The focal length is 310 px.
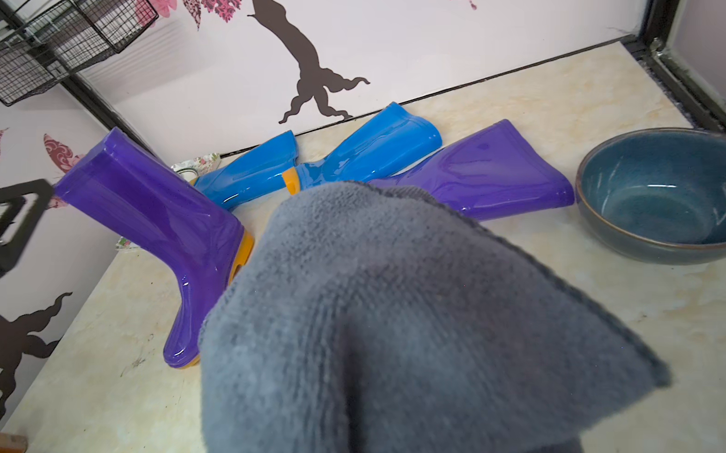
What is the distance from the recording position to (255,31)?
0.636 m

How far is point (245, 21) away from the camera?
24.55 inches

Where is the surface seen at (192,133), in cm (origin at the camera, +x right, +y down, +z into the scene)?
(-48.7, -24.6, 83.8)

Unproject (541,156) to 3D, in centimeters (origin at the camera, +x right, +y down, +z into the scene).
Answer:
(25.7, -9.6, 47.4)

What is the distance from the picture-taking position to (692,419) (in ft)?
0.890

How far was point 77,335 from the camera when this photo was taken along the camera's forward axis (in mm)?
626

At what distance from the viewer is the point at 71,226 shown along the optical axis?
2.328 ft

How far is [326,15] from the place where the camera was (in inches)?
23.92

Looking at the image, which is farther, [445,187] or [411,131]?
[411,131]

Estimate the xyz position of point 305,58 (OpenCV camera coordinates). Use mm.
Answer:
(-129, -346, 669)

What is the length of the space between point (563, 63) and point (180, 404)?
81.5 cm

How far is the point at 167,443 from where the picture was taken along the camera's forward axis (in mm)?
412

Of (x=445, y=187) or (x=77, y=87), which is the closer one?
(x=445, y=187)

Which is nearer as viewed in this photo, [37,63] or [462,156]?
[462,156]

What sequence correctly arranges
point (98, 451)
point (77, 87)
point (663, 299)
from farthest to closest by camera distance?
point (77, 87), point (98, 451), point (663, 299)

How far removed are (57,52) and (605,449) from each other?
1.108m

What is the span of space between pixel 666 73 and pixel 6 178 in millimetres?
1240

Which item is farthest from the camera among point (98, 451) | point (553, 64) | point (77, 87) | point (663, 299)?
point (77, 87)

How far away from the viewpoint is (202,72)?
0.708m

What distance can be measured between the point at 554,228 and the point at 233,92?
72.1 cm

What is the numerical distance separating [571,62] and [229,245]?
67.1 cm

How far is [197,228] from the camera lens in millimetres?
501

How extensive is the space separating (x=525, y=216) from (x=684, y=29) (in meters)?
0.416
